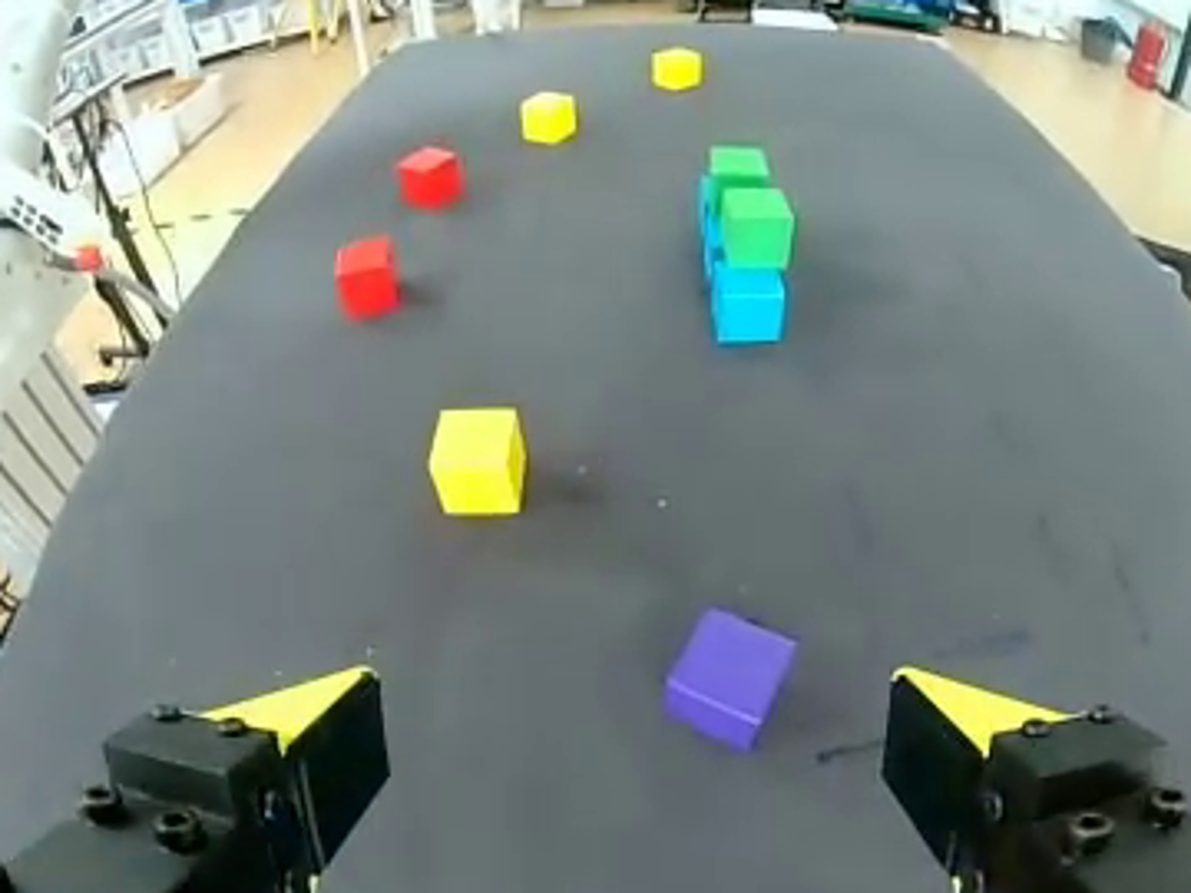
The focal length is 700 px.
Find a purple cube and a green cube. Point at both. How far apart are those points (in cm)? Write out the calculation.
Purple cube: at (729, 673), depth ≈ 19.5 cm
Green cube: at (752, 213), depth ≈ 31.1 cm
Gap across the image ≈ 17.4 cm
Depth gap = 31.1 − 19.5 = 11.6 cm
Straight-line distance = √(gap across the image² + depth gap²) = √(17.4² + 11.6²) = 20.9 cm
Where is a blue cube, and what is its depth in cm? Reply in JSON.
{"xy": [746, 296], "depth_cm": 31.8}
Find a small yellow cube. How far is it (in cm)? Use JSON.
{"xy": [679, 71], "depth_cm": 56.6}
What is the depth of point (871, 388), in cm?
31.8
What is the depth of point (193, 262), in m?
1.82
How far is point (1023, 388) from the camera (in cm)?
31.9
